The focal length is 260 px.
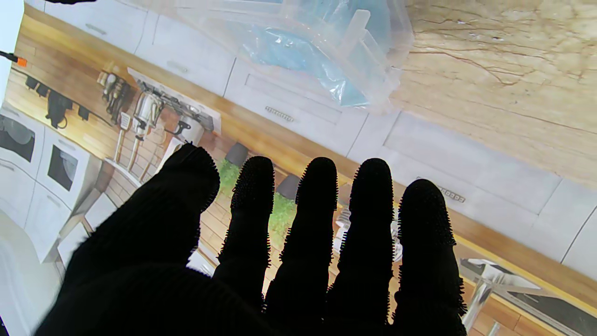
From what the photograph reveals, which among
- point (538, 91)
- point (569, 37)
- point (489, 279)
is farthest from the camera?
point (489, 279)

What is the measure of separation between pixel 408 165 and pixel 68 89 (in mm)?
1001

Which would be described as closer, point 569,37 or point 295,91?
point 569,37

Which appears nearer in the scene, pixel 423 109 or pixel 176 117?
pixel 423 109

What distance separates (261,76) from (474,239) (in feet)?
1.71

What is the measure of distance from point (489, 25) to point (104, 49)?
0.96 metres

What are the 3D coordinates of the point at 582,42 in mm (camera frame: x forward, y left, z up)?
(138, -163, 75)

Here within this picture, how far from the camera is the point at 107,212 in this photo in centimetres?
75.5

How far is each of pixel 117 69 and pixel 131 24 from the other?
13.8 centimetres

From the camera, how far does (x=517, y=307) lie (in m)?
0.36

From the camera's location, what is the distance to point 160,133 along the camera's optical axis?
71.0 cm

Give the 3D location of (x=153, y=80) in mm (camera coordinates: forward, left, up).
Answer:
(708, 387, 267)

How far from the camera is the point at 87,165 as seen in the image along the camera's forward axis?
0.81 metres

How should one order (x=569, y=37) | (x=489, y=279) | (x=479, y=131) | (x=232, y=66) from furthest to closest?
(x=232, y=66) > (x=489, y=279) > (x=479, y=131) > (x=569, y=37)

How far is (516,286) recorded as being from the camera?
367 millimetres

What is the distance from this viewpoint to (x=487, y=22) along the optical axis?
0.16 metres

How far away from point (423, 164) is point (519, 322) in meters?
0.26

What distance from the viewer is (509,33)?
0.16 meters

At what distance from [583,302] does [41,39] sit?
142.5 cm

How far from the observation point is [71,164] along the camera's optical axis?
2.729ft

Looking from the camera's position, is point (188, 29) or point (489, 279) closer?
point (489, 279)

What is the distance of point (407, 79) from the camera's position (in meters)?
0.30

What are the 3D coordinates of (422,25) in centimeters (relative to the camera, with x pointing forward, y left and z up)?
(19.7, -10.2, 11.8)
